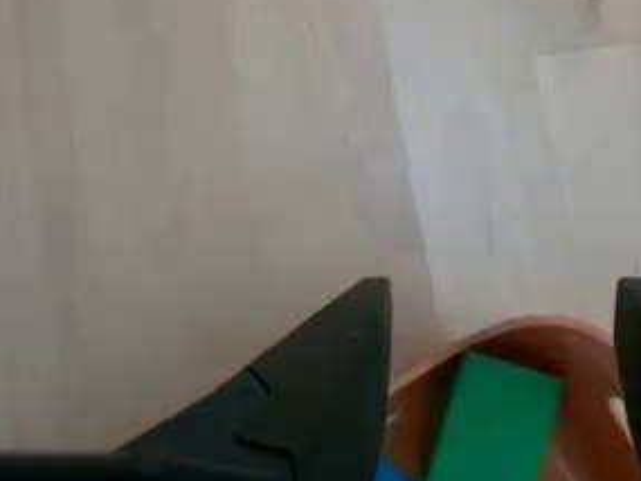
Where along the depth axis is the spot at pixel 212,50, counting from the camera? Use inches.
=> About 8.7in.
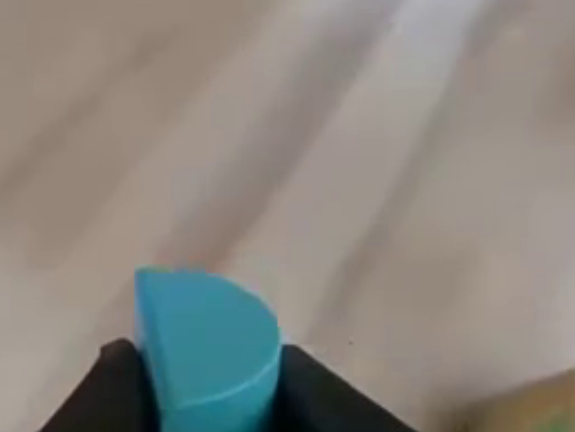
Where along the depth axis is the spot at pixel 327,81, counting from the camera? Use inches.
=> About 12.7in.
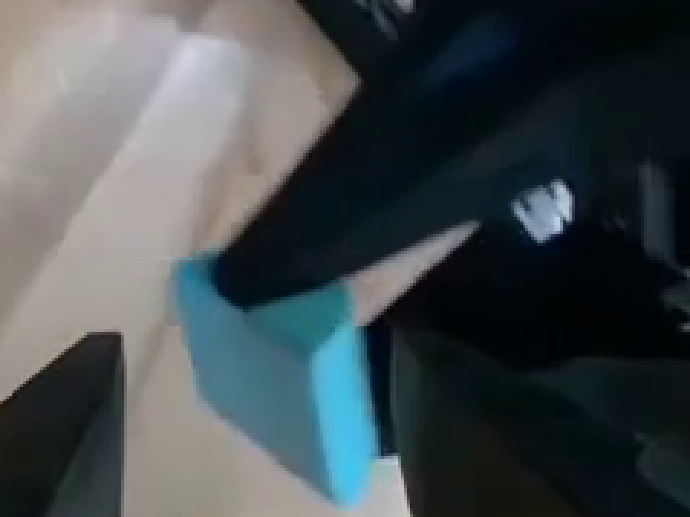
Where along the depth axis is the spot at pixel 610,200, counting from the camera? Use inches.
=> About 7.4in.
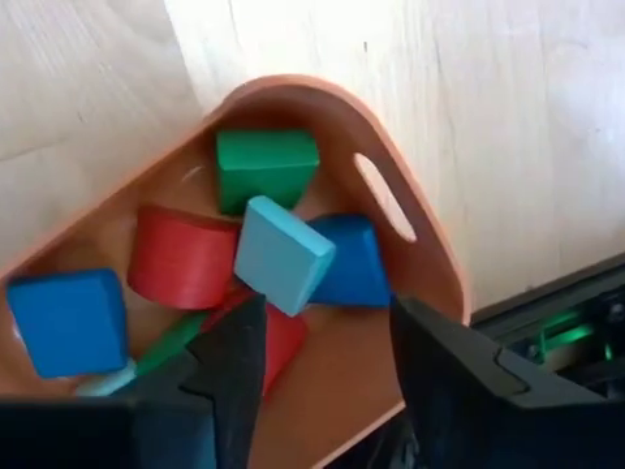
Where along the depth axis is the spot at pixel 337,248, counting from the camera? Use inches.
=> About 5.7in.
